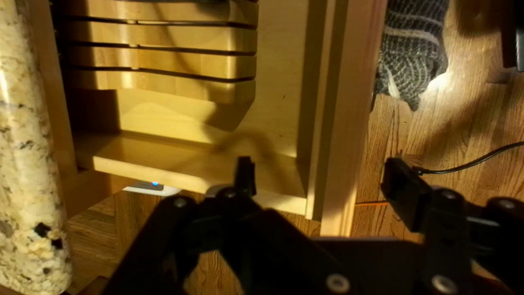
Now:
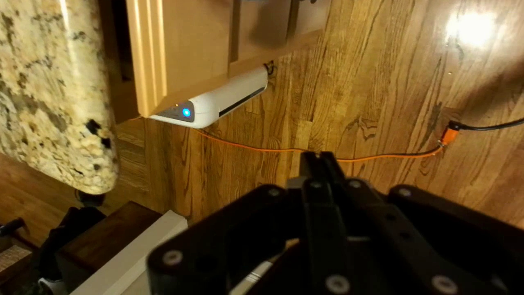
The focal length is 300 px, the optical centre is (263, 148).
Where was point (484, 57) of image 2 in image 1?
[432, 107]
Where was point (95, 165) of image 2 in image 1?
[44, 269]
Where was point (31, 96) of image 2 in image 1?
out of view
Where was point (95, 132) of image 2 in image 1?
[45, 234]
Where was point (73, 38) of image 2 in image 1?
[20, 147]
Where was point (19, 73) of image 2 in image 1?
out of view
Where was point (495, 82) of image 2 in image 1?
[445, 128]
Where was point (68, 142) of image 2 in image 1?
[14, 248]
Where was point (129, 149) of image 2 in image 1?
[98, 219]
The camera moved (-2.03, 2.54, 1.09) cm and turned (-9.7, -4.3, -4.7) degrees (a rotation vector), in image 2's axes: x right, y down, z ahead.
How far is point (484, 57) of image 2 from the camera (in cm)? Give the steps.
In image 1: (432, 107)
Lens distortion: small
Corrected for the turn = (432, 107) rotated by (9.7, 4.3, 4.7) degrees = (475, 67)
Parallax in y = 67 - 57 = 10 px
Pixels from centre = 67 - 148 = -81 px
Depth = (focal length · move down - pixels from centre · move ahead) / parallax = (300 · 2.54 - (-81) · 1.09) / 10 = (762 - (-88.29)) / 10 = 850.29 / 10 = 85.0 cm
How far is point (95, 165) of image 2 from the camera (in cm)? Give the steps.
In image 1: (44, 269)
Lens distortion: small
Corrected for the turn = (44, 269) rotated by (9.7, 4.3, 4.7) degrees = (79, 194)
Parallax in y = 194 - 165 = 29 px
Pixels from centre = 194 - 148 = 46 px
Depth = (focal length · move down - pixels from centre · move ahead) / parallax = (300 · 2.54 - 46 · 1.09) / 29 = (762 - 50.14) / 29 = 711.86 / 29 = 24.5 cm
